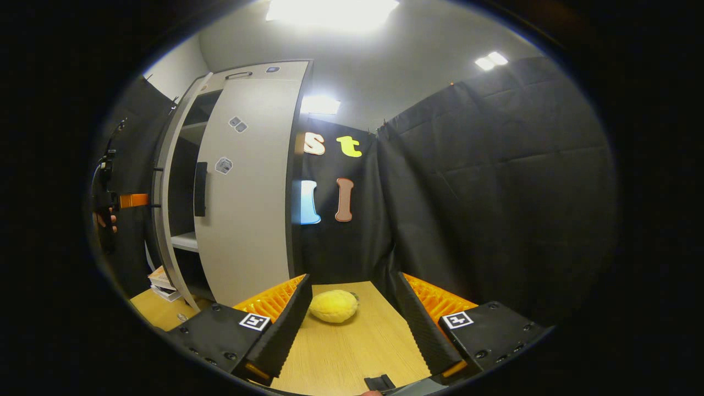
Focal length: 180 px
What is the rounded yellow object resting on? A light wooden surface
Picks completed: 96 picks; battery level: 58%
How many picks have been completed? 96 picks
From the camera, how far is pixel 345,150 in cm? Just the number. 122.5
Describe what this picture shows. A fisheye view shows an open gripper with orange ribbed fingers facing a yellow object on a wooden surface, with a pale cabinet with its door open, colourful letters and black drapes behind.
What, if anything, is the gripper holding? The gripper isn't holding anything.
